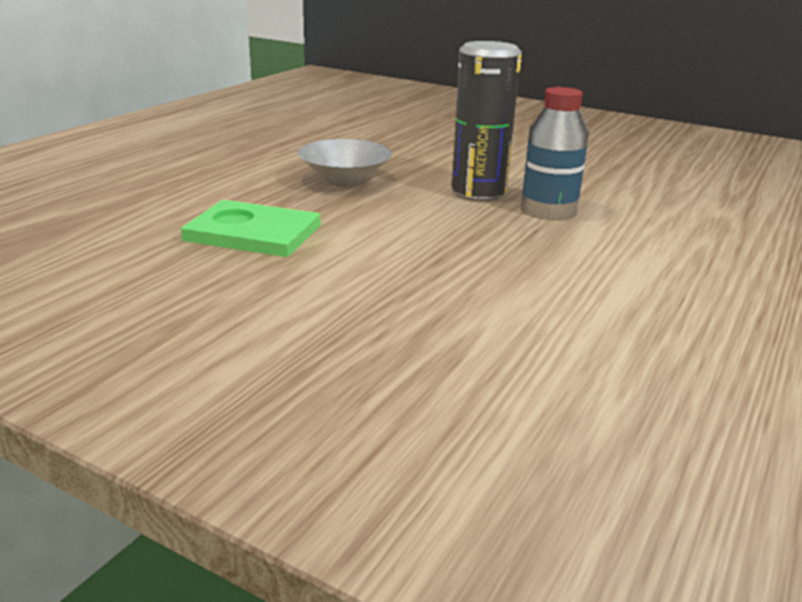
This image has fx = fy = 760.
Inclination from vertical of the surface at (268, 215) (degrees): 90
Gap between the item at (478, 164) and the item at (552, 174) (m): 0.02
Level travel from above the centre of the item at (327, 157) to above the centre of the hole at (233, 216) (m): 0.15
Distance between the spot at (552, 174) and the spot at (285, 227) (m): 0.23
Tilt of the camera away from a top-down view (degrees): 62
